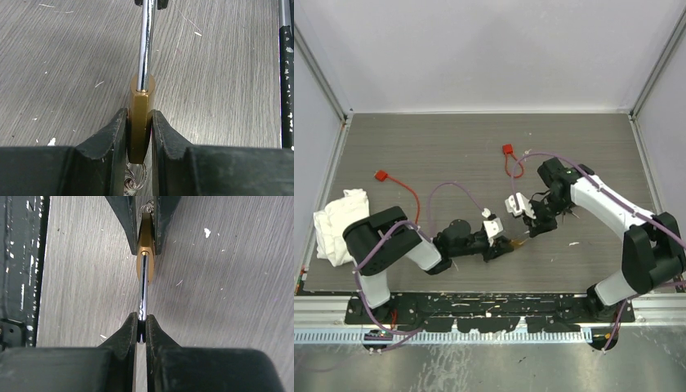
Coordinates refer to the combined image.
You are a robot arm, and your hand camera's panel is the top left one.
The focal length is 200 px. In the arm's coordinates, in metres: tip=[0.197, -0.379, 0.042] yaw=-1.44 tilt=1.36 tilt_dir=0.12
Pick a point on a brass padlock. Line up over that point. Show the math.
Brass padlock: pixel (141, 115)
Spot straight below the gripper: (137, 113)
Gap right in the image ≈ -0.001 m
Gap up in the image ≈ -0.014 m
Image right, in the arm's axes = (cos(yaw), sin(yaw)) = (cos(-1.44), sin(-1.44)) = (0.130, -0.991)
Image up, in the arm's axes = (-sin(yaw), cos(yaw)) = (0.991, 0.130)
Move = gap right × image right + gap up × image up = -0.001 × (0.130, -0.991) + (-0.014) × (0.991, 0.130) = (-0.014, -0.001) m
New position = tip + move = (0.197, -0.379) + (-0.014, -0.001) = (0.183, -0.380) m
Distance to move = √((-0.014)² + (-0.001)²) = 0.014 m
Lined up before moving (within 0.02 m)? 0.014 < 0.02, so yes
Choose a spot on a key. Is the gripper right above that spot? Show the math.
Key: pixel (139, 133)
Spot straight below the gripper: (137, 113)
Gap right in the image ≈ -0.001 m
Gap up in the image ≈ -0.022 m
Image right, in the arm's axes = (cos(yaw), sin(yaw)) = (cos(-1.44), sin(-1.44)) = (0.130, -0.991)
Image up, in the arm's axes = (-sin(yaw), cos(yaw)) = (0.991, 0.130)
Move = gap right × image right + gap up × image up = -0.001 × (0.130, -0.991) + (-0.022) × (0.991, 0.130) = (-0.022, -0.002) m
New position = tip + move = (0.197, -0.379) + (-0.022, -0.002) = (0.175, -0.381) m
Distance to move = √((-0.022)² + (-0.002)²) = 0.022 m
Lined up (within 0.02 m)? 0.022 ≥ 0.02, so no
